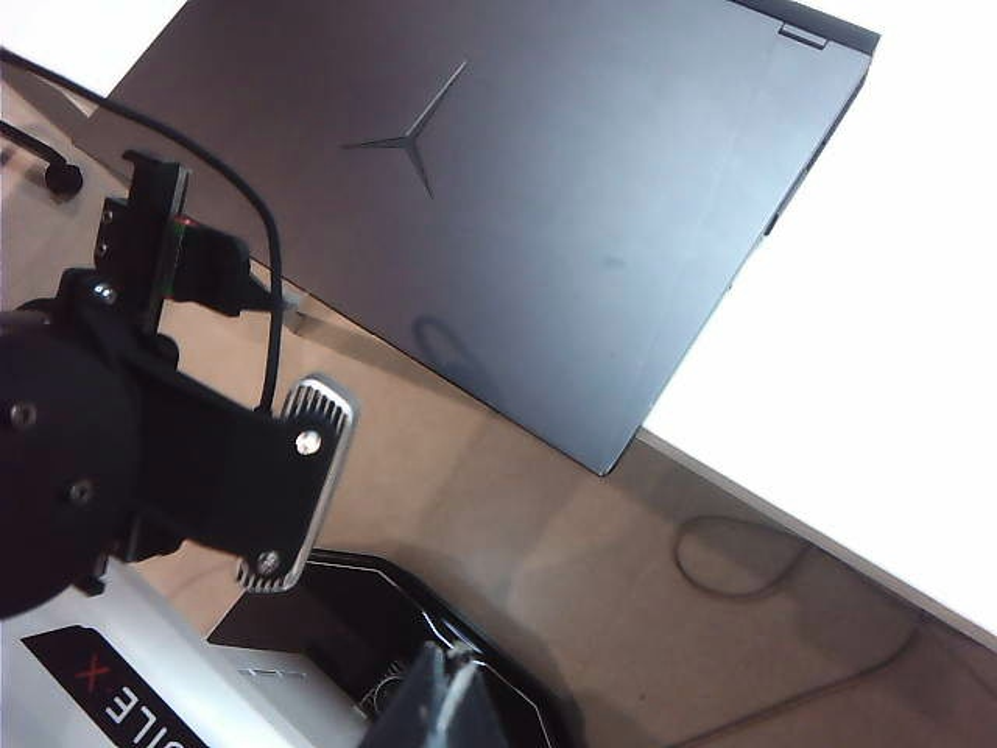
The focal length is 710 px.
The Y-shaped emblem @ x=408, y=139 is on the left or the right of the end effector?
left
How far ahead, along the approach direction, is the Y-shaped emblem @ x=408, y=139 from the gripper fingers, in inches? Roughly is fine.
12 in
